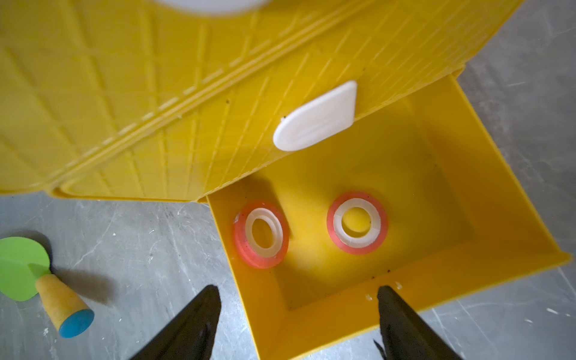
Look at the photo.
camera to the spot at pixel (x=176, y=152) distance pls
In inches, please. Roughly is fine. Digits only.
3
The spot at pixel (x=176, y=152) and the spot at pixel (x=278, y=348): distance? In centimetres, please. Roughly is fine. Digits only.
13
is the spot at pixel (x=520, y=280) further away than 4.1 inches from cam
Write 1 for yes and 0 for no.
1
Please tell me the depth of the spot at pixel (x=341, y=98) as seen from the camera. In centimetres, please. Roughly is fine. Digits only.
7
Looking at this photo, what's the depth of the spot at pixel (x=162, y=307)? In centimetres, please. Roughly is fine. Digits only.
22
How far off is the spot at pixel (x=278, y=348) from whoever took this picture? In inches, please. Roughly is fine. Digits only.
5
